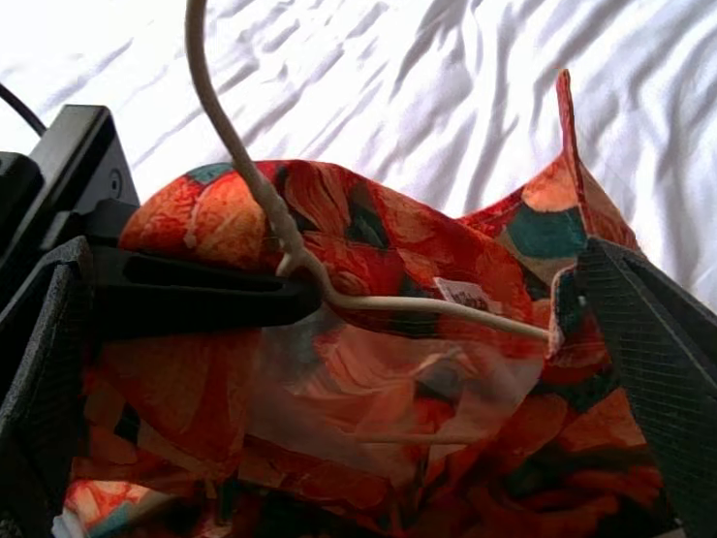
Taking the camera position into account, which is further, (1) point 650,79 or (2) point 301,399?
(1) point 650,79

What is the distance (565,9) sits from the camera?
25.10 inches

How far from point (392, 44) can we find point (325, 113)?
102 millimetres

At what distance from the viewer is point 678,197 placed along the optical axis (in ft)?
1.833

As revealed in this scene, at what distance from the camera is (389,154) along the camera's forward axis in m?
0.593

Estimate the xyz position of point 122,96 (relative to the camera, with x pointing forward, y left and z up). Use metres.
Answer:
(0.641, 0.251, 0.183)

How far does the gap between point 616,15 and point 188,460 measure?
0.617 metres

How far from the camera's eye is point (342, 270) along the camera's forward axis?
7.29 inches

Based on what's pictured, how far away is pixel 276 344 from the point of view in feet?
0.627

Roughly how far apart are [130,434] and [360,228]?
0.100 meters

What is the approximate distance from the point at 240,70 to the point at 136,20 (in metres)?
0.145

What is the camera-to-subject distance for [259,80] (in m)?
0.637

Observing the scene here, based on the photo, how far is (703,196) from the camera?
0.557 meters

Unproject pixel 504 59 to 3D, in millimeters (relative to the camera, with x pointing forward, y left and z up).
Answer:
(622, -138, 203)

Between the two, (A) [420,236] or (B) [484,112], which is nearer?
(A) [420,236]

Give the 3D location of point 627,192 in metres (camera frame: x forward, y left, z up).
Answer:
(0.560, -0.228, 0.066)

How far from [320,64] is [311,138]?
87 mm

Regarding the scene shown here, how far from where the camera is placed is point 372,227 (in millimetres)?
201

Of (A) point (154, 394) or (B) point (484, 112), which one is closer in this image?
(A) point (154, 394)

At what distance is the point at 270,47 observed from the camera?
2.141 feet

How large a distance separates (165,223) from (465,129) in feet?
1.536
